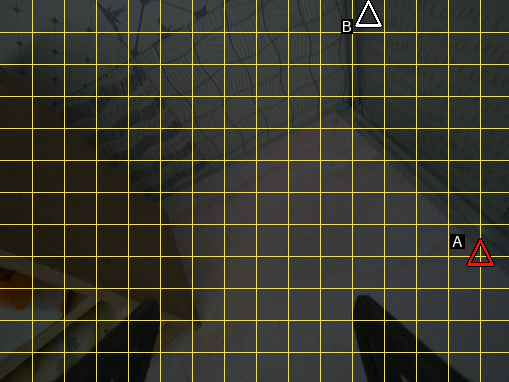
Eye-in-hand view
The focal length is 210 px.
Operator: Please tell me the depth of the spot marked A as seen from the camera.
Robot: 0.251 m
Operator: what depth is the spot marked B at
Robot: 0.386 m
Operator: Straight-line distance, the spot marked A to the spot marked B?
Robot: 0.399 m
